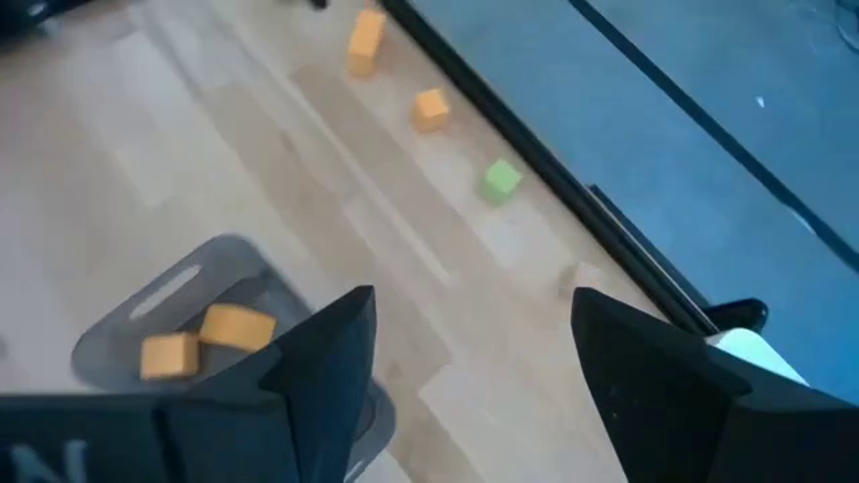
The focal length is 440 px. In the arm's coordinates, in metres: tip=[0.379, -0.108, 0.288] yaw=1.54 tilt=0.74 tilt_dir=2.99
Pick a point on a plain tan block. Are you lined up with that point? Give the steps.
Plain tan block: at (431, 109)
Going straight down, the gripper lands at: (403, 385)
Offset right in the picture ≈ 0.020 m
Offset up in the picture ≈ 0.272 m
Picture right, in the arm's axes = (cos(yaw), sin(yaw)) = (cos(1.54), sin(1.54)) = (0.031, 1.000)
Picture up, in the arm's axes = (-sin(yaw), cos(yaw)) = (-1.000, 0.031)
Move = offset right * picture right + offset up * picture up = 0.020 * (0.031, 1.000) + 0.272 * (-1.000, 0.031) = (-0.271, 0.028) m
Target = tip + move = (0.379, -0.108) + (-0.271, 0.028) = (0.108, -0.080) m
Length of the move = sqrt((-0.271)^2 + 0.028^2) = 0.272 m
Lined up (within 0.02 m)? 0.272 >= 0.02, so no
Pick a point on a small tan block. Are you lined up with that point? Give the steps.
Small tan block: at (236, 326)
Going straight down, the gripper lands at: (403, 385)
Offset right in the picture ≈ -0.141 m
Offset up in the picture ≈ 0.043 m
Picture right, in the arm's axes = (cos(yaw), sin(yaw)) = (cos(1.54), sin(1.54)) = (0.031, 1.000)
Picture up, in the arm's axes = (-sin(yaw), cos(yaw)) = (-1.000, 0.031)
Move = offset right * picture right + offset up * picture up = -0.141 * (0.031, 1.000) + 0.043 * (-1.000, 0.031) = (-0.047, -0.140) m
Target = tip + move = (0.379, -0.108) + (-0.047, -0.140) = (0.332, -0.248) m
Length of the move = sqrt((-0.047)^2 + (-0.140)^2) = 0.148 m
Lined up (within 0.02 m)? 0.148 >= 0.02, so no
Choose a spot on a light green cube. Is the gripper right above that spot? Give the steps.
Light green cube: at (502, 179)
Going straight down, the gripper lands at: (403, 385)
Offset right in the picture ≈ 0.092 m
Offset up in the picture ≈ 0.196 m
Picture right, in the arm's axes = (cos(yaw), sin(yaw)) = (cos(1.54), sin(1.54)) = (0.031, 1.000)
Picture up, in the arm's axes = (-sin(yaw), cos(yaw)) = (-1.000, 0.031)
Move = offset right * picture right + offset up * picture up = 0.092 * (0.031, 1.000) + 0.196 * (-1.000, 0.031) = (-0.193, 0.098) m
Target = tip + move = (0.379, -0.108) + (-0.193, 0.098) = (0.186, -0.010) m
Length of the move = sqrt((-0.193)^2 + 0.098^2) = 0.216 m
Lined up (within 0.02 m)? 0.216 >= 0.02, so no
